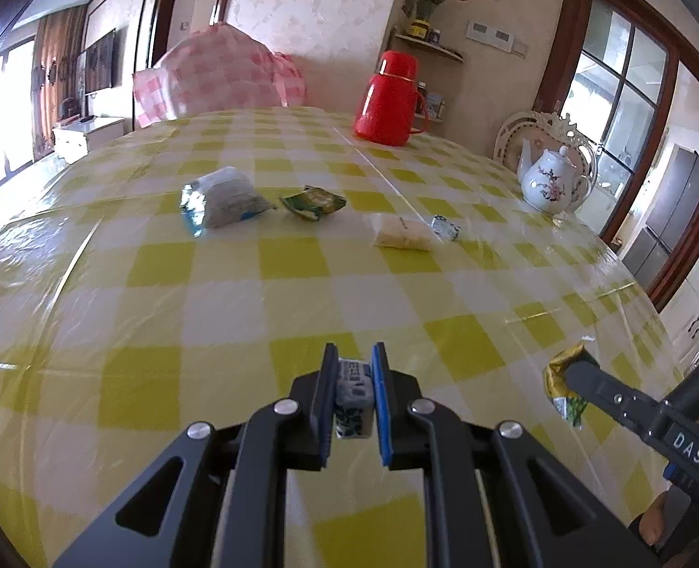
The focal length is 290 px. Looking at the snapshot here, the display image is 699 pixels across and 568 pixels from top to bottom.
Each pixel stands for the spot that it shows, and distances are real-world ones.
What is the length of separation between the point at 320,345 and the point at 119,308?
0.154 meters

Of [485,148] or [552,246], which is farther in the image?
[485,148]

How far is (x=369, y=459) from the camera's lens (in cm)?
13.1

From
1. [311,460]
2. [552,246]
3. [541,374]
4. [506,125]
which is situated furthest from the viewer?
[506,125]

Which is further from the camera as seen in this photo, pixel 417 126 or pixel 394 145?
pixel 417 126

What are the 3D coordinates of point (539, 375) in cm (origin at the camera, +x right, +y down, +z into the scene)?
(15.9, 7.8, 19.3)

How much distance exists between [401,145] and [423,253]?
467mm

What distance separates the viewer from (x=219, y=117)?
0.604m

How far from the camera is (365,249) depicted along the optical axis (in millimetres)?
273

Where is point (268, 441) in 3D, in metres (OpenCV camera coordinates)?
(-0.022, 0.042, 0.066)

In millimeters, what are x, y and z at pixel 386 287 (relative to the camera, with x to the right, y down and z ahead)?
(31, 3, 237)

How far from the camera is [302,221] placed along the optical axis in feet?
0.944

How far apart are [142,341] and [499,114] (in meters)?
1.588

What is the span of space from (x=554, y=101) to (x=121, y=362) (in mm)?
1772

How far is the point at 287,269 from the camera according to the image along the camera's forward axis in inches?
8.97

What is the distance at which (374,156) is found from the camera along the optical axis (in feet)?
1.708

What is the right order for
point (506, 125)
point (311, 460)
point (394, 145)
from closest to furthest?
point (311, 460) → point (394, 145) → point (506, 125)

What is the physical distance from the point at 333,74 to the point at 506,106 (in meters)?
0.869

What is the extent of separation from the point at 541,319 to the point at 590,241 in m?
0.503

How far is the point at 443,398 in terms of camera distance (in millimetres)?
167

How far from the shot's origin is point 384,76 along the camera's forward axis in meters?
0.525

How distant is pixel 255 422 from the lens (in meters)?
0.073

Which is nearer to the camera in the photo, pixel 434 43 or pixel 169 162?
pixel 169 162
